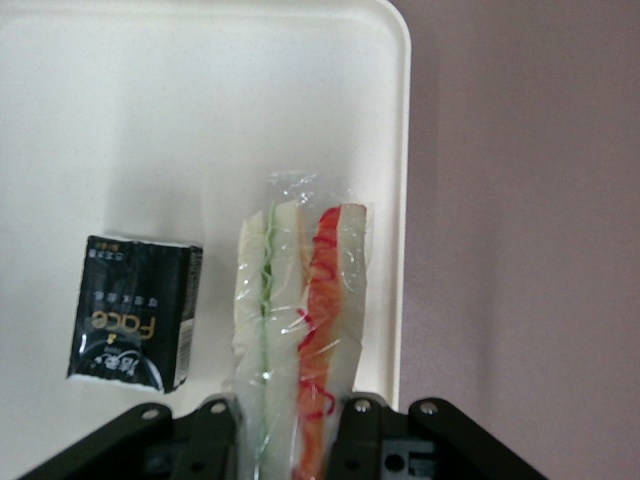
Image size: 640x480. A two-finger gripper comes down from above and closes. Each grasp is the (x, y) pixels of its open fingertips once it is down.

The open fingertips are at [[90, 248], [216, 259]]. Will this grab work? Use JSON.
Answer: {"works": true}

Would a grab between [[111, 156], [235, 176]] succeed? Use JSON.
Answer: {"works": false, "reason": "misses"}

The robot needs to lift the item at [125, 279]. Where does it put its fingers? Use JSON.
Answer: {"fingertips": [[68, 308], [223, 309]]}

